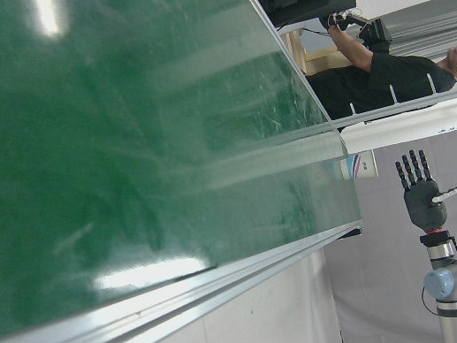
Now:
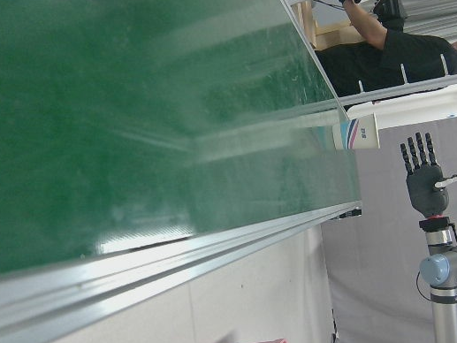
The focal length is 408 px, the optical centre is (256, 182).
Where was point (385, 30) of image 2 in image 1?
[371, 53]
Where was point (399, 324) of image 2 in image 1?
[408, 342]
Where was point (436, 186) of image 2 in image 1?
[433, 201]
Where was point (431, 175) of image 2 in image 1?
[428, 190]
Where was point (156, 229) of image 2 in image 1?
[188, 257]
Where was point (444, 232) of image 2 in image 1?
[445, 246]
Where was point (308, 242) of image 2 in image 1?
[312, 264]
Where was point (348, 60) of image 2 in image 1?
[338, 84]
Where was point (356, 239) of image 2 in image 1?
[359, 258]
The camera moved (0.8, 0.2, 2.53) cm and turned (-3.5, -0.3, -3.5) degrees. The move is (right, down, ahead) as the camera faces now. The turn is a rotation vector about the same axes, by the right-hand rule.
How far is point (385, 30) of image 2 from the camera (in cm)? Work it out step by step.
Same point in image 1: (371, 53)
Lens distortion: small
Corrected for the turn = (371, 53) rotated by (3.5, 0.3, 3.5) degrees = (384, 32)
Shift in y = 32 − 30 = 2 px, too small to triangulate
Depth by eye ≈ 170.6 cm
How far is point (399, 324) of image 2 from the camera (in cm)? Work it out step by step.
Same point in image 1: (408, 342)
Lens distortion: small
Corrected for the turn = (408, 342) rotated by (3.5, 0.3, 3.5) degrees = (398, 323)
Shift in x = 398 − 399 = -1 px, too small to triangulate
Depth by eye ≈ 157.5 cm
